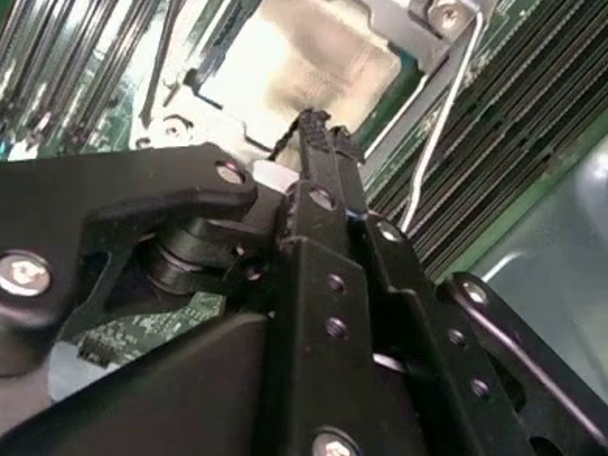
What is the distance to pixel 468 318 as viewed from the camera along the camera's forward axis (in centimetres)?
11.4

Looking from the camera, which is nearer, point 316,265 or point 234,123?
point 316,265

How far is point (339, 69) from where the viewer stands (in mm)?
169

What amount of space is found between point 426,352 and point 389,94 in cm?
10.4

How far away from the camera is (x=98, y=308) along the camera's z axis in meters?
0.095

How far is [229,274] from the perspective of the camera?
0.112 m

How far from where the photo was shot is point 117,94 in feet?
0.581

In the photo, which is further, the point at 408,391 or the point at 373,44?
the point at 373,44

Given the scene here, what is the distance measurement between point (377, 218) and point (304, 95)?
5.5 cm

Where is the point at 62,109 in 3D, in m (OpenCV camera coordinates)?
(-0.071, -0.035, 0.177)

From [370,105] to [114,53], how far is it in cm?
7.4

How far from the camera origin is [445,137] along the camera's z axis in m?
0.189

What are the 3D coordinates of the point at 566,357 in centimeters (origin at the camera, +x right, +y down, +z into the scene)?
(7.1, 3.5, 17.3)

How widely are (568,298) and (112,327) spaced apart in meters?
0.158

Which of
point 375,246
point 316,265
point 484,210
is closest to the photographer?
point 316,265

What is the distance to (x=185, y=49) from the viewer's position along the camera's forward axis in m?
0.168

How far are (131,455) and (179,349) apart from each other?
1.7 centimetres

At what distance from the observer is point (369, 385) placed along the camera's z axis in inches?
3.02

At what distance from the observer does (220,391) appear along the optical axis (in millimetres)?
73

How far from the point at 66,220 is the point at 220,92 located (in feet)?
0.330

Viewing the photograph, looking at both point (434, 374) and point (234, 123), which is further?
point (234, 123)

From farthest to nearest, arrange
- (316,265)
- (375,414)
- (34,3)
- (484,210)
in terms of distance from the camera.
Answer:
(484,210)
(34,3)
(316,265)
(375,414)

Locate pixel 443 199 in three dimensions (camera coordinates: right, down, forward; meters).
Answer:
(0.045, -0.009, 0.202)
